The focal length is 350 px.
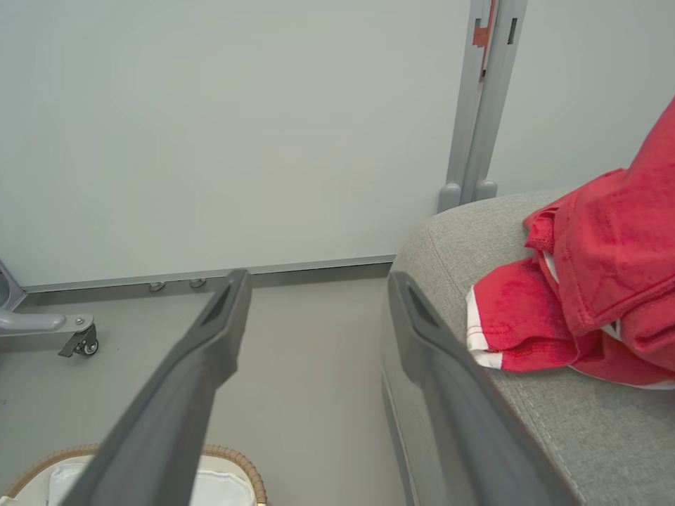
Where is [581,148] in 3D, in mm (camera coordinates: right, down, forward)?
(440, -188, 650)

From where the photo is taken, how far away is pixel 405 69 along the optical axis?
0.542 meters

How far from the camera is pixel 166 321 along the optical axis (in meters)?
0.719

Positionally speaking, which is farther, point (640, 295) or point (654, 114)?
point (654, 114)

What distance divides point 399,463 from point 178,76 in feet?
2.157

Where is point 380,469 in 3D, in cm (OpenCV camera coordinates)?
(6.0, 30.1, 48.3)

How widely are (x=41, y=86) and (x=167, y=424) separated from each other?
0.673 metres

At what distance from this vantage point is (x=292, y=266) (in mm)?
741

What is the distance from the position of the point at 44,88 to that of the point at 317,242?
0.529 metres

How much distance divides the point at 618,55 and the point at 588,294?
58.3 cm

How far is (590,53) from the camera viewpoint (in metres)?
0.557

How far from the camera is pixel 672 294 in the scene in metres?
0.166

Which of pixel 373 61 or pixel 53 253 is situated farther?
pixel 53 253

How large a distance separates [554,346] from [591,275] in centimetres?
5.4

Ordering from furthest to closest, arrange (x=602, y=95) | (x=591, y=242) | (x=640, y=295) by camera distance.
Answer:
(x=602, y=95), (x=591, y=242), (x=640, y=295)

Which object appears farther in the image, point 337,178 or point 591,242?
point 337,178

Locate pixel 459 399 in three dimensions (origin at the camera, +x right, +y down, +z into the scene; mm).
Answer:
(24, 29, 69)

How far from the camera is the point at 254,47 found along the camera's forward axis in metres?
0.499

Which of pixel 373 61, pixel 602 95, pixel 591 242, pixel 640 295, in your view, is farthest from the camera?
pixel 602 95

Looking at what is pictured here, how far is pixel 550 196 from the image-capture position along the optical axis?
38.3 centimetres

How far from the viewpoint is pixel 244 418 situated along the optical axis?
1.788 feet

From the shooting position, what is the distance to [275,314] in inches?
28.54

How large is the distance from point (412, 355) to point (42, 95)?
68.9 cm
